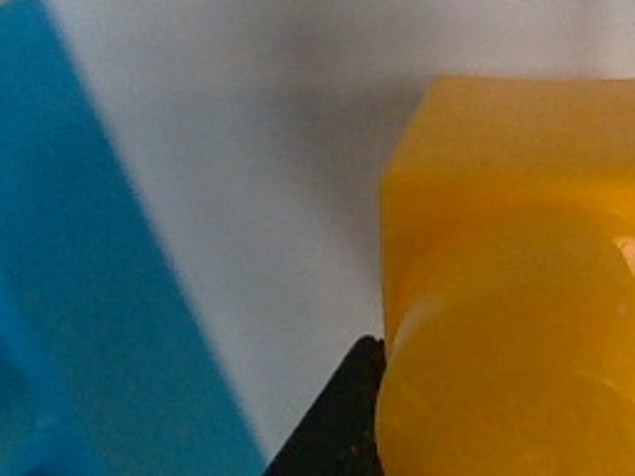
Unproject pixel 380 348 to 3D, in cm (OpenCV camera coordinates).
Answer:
(0.6, 1.1, 9.6)

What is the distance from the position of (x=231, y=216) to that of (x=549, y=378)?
10.1cm

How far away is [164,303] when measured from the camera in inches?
6.71

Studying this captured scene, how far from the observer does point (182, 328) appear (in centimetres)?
17.3

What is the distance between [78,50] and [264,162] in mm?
35

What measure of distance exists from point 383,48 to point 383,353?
0.209ft

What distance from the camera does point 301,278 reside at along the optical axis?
0.167m

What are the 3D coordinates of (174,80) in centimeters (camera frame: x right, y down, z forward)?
(-2.2, -2.5, 15.9)

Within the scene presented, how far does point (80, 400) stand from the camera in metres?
0.147

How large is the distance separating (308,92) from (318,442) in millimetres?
80

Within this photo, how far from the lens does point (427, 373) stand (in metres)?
0.076

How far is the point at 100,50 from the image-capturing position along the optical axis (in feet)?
0.531

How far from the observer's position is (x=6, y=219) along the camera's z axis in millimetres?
143

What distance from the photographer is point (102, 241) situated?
160mm

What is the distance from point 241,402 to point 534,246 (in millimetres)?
111

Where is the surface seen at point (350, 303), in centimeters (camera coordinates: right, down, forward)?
(0.6, 1.1, 16.6)

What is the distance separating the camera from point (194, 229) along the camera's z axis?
170 mm
